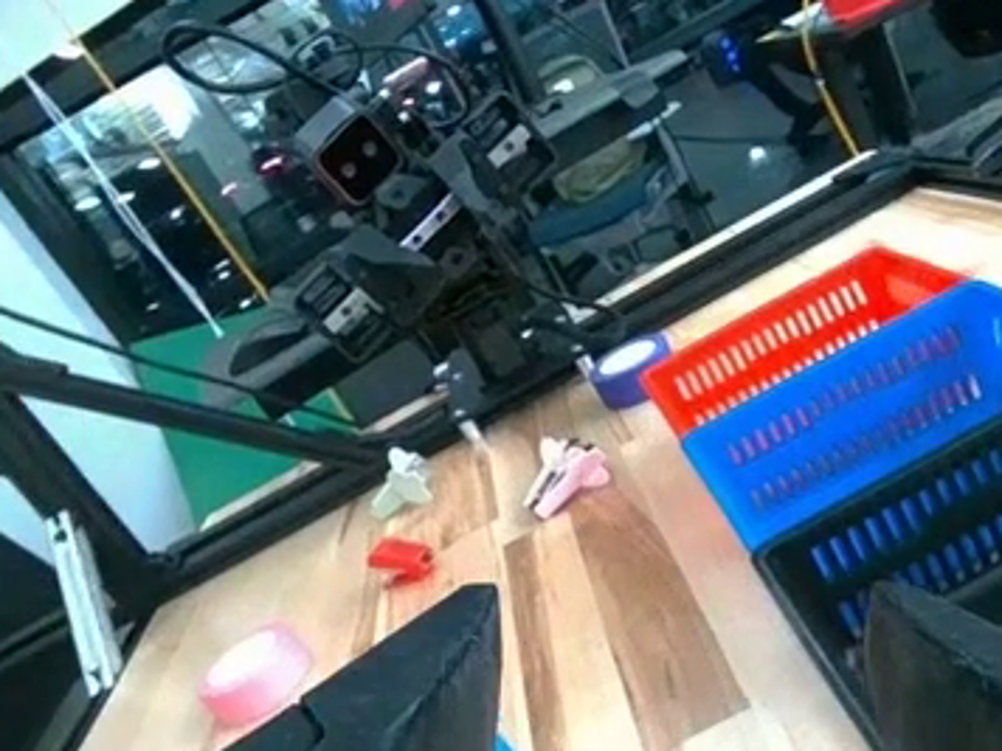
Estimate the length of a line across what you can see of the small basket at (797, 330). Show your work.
Actual size ≈ 15.9 cm
Edge pixels: (656, 406), (919, 260)
Apparent size = √((919 − 656)² + (406 − 260)²) = 301 px
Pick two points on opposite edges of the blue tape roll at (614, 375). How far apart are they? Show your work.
Actual size ≈ 5.8 cm
Edge pixels: (597, 393), (668, 352)
Apparent size = √((668 − 597)² + (393 − 352)²) = 82 px
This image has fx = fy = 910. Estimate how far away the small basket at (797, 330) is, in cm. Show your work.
Distance from the camera = focal length × actual size ÷ apparent size = 910 × 15.9 ÷ 301 = 48.1 cm
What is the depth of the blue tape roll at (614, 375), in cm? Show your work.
Distance from the camera = focal length × actual size ÷ apparent size = 910 × 5.8 ÷ 82 = 64.4 cm
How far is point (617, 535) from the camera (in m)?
0.489
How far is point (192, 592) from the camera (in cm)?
75.1
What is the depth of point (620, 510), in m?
0.513
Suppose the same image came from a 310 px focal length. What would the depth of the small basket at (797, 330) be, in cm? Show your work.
Distance from the camera = focal length × actual size ÷ apparent size = 310 × 15.9 ÷ 301 = 16.4 cm
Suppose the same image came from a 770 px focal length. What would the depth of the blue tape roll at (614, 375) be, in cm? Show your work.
Distance from the camera = focal length × actual size ÷ apparent size = 770 × 5.8 ÷ 82 = 54.5 cm
